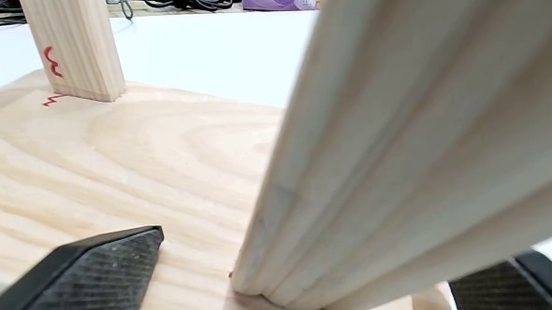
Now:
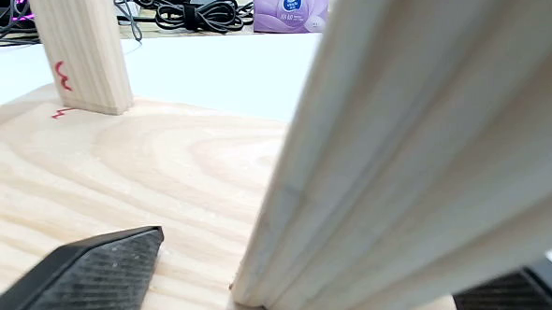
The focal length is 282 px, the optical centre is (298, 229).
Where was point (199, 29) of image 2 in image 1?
[188, 7]
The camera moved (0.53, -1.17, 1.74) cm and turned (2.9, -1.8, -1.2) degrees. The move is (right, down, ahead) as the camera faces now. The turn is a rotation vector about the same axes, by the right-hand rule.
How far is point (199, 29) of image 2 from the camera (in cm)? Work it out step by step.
Match in image 1: (188, 7)
Lens distortion: small
With the camera's turn undone = (188, 7) rotated by (-2.9, 1.8, 1.2) degrees = (206, 29)
Shift in x = 206 − 199 = 7 px, too small to triangulate
Estimated depth ≈ 44.6 cm
